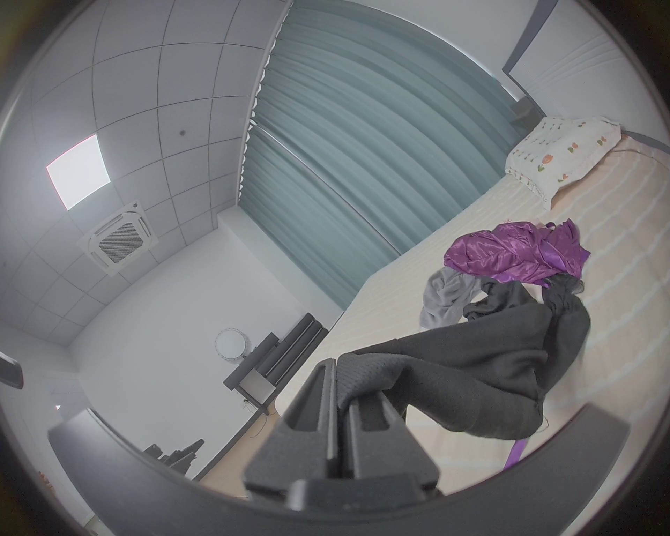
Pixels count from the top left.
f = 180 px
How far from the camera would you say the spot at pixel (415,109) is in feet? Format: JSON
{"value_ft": 3.4}

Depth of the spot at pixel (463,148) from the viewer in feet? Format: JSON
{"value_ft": 3.3}

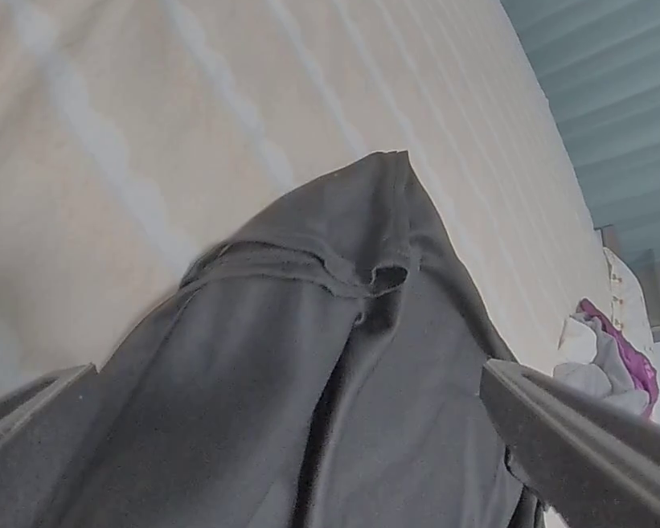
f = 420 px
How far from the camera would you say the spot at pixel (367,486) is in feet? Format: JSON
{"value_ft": 0.7}

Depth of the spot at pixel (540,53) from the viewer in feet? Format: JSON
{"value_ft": 4.2}

